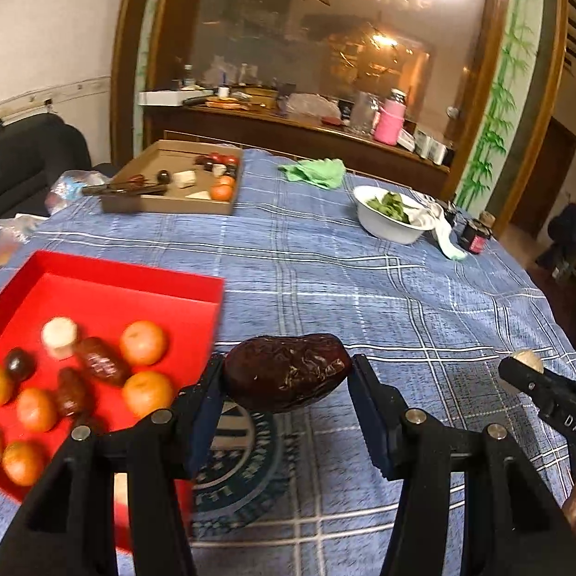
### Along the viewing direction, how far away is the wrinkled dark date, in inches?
4 in

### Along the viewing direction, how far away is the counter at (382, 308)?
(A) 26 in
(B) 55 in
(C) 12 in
C

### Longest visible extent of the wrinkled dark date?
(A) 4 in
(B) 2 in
B

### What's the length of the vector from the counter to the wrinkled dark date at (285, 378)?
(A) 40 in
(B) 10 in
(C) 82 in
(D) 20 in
B

